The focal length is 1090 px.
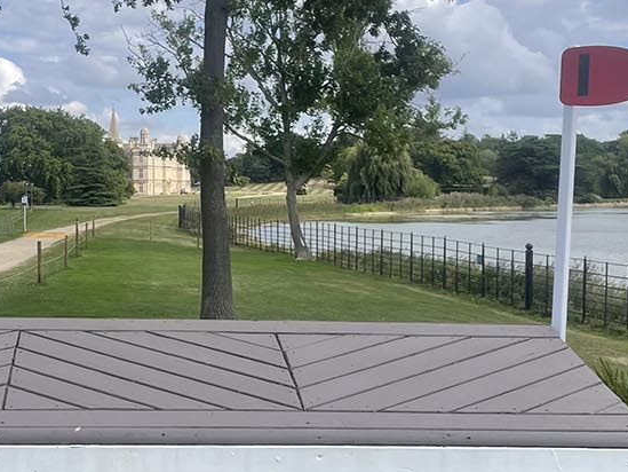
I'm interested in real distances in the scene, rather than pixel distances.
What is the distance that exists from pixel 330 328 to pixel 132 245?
4068 cm

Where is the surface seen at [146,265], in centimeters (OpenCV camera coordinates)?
(-532, 92, 3455)

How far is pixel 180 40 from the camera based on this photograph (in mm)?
25429

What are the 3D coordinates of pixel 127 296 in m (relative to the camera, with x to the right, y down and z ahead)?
(-4.30, 1.38, 24.95)

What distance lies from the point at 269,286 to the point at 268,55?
912cm

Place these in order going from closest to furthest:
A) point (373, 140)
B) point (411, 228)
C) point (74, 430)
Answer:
point (74, 430)
point (373, 140)
point (411, 228)

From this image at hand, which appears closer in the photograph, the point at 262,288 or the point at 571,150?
the point at 571,150

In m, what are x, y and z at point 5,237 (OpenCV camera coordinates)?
(-13.63, 0.04, 47.35)

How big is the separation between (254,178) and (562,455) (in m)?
60.6

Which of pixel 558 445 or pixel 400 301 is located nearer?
pixel 558 445

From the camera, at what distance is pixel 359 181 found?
60.7 m

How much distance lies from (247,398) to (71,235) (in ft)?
151

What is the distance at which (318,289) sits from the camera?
30316mm

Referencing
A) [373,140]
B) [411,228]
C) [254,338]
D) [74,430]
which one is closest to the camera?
[74,430]

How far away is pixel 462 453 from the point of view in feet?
14.8

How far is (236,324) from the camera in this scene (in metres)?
5.26

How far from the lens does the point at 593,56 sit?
19.2ft

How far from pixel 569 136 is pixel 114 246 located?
39.0 m

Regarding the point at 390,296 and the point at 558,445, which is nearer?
the point at 558,445

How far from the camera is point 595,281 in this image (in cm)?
2888

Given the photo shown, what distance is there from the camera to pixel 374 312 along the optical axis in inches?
997

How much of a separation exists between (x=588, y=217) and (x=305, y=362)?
71.9m

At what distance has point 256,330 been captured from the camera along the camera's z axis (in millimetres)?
5307
